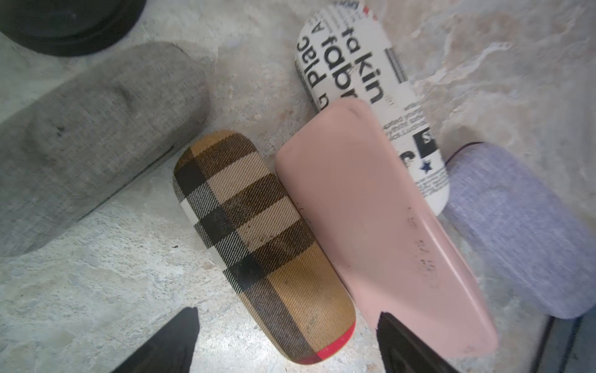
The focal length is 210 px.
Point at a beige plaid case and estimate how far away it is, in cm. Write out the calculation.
Location: (264, 245)
Opposite edges: (196, 141), (332, 355)
Apparent span = √((332 − 196)² + (355 − 141)²) = 254 px
True span ≈ 15.5 cm
Distance = focal length × true span / apparent span = 210 × 15.5 / 254 = 12.8 cm
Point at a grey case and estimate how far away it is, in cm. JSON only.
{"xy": [90, 142], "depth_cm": 11.8}
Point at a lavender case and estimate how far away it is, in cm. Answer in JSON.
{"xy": [522, 232], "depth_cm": 15.9}
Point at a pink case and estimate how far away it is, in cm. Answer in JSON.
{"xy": [380, 232], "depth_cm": 12.4}
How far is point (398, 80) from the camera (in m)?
0.139
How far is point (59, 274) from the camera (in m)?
0.145
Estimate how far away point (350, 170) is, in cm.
12.2
